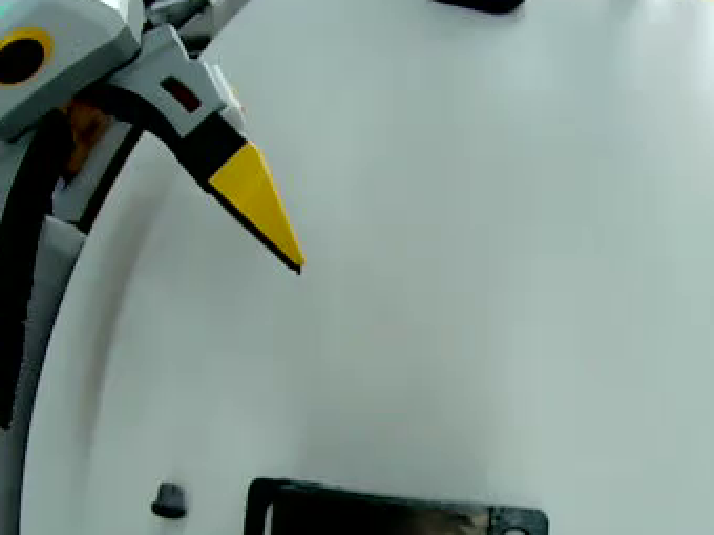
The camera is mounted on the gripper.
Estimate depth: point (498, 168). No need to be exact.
26 cm.
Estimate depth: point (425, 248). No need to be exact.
24 cm.
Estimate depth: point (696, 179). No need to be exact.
24 cm.
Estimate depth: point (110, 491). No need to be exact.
21 cm.
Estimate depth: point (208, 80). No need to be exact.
16 cm.
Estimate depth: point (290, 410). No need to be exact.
21 cm.
